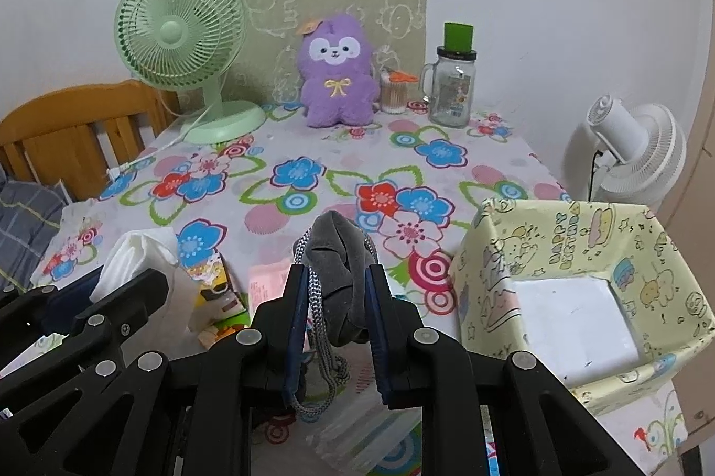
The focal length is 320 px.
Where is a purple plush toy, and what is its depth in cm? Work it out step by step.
Pixel: (336, 55)
Edges: (300, 73), (371, 67)
Size in pixels = sqrt((371 - 300)^2 + (73 - 67)^2) = 71 px
Real size: about 12.7 cm
Distance = focal length * real size / size in pixels = 320 * 12.7 / 71 = 57.2 cm
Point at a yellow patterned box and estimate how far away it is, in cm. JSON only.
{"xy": [583, 244], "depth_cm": 22.2}
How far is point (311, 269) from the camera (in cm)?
11.9
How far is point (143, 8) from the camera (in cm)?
36.0
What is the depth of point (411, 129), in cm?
54.3
